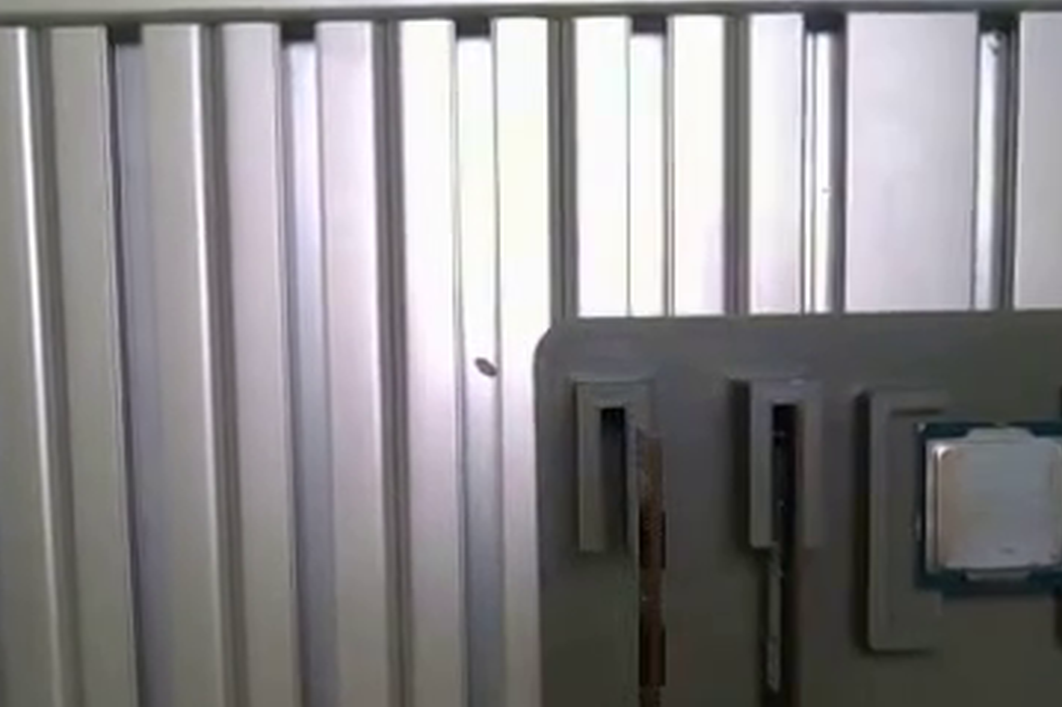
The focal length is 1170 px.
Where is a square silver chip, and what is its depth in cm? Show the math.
Position in the image: (998, 480)
Edges: (999, 424), (999, 584)
Apparent span = 584 − 424 = 160 px
Real span ≈ 3.5 cm
Distance = focal length × real span / apparent span = 1170 × 3.5 / 160 = 25.6 cm
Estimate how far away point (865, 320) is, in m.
0.262
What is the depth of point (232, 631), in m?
0.278
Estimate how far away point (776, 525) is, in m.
0.254
